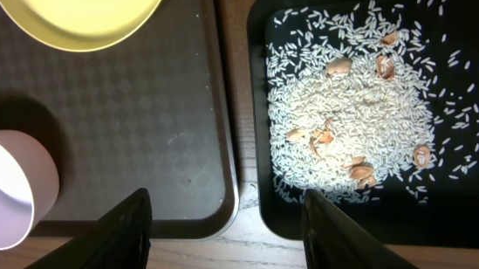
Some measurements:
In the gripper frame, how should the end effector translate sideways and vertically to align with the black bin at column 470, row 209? right: 196 mm, then down: 93 mm
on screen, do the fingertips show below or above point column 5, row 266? above
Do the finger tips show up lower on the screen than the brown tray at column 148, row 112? yes
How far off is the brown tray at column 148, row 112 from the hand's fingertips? 184 mm
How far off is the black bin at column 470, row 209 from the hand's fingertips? 239 mm
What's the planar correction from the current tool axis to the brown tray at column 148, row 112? left: 70 mm, then down: 39 mm
